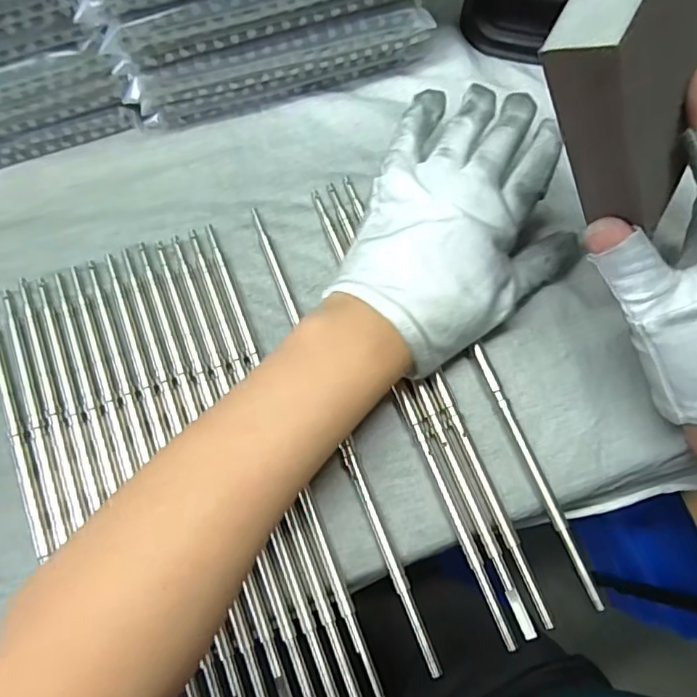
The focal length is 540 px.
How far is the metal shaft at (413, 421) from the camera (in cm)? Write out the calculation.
Edge pixels: (317, 195), (512, 650)
True size: about 26.5 cm
Size in the image = sqrt((512 - 317)^2 + (650 - 195)^2) = 495 px
Depth = focal length * true size / size in the image = 540 * 26.5 / 495 = 28.9 cm
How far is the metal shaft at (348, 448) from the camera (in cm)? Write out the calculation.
Edge pixels: (254, 217), (437, 676)
True size: about 26.3 cm
Size in the image = sqrt((437 - 254)^2 + (676 - 217)^2) = 494 px
Depth = focal length * true size / size in the image = 540 * 26.3 / 494 = 28.7 cm
